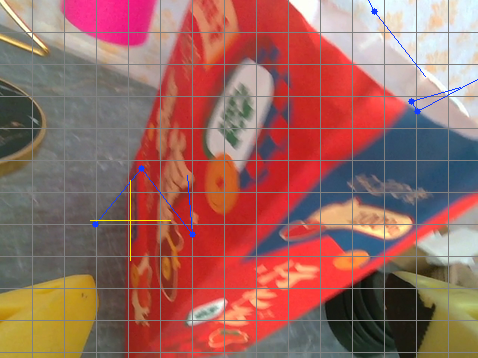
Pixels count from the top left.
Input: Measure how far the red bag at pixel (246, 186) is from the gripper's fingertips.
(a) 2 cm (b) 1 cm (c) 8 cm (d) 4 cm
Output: d
